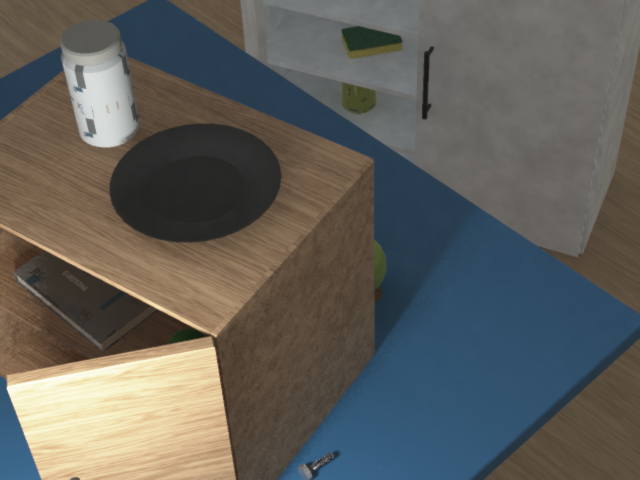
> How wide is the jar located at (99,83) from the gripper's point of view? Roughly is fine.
6 cm
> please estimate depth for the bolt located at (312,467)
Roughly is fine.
130 cm
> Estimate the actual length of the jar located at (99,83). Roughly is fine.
13 cm
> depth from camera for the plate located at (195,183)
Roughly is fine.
117 cm
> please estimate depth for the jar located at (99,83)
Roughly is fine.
115 cm
